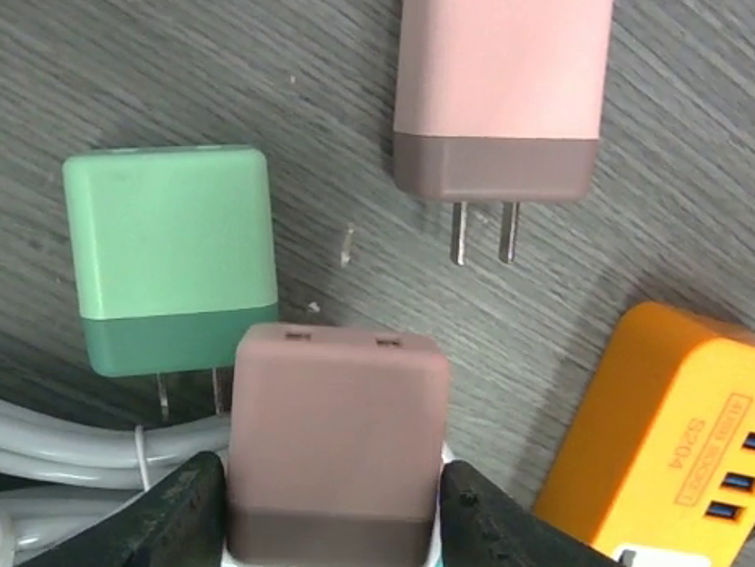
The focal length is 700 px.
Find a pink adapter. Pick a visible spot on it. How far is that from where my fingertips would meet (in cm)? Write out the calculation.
Where the fingertips would meet: at (328, 469), depth ≈ 14.9 cm
Pink adapter: at (500, 47), depth ≈ 13.6 cm
Ahead = object depth - fingertip depth = 13.6 - 14.9 = -1.3 cm
Right of the fingertips ≈ 3.4 cm
Down from the fingertips ≈ -8.3 cm
Straight-line distance = sqrt(ahead^2 + right^2 + down^2) = sqrt((-1.3)^2 + 3.4^2 + (-8.3)^2) = 9.1 cm
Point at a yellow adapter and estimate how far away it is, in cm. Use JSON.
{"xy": [702, 403], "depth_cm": 17.7}
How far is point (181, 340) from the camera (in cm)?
14.8
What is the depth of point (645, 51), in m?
0.170
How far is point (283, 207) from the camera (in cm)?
16.7
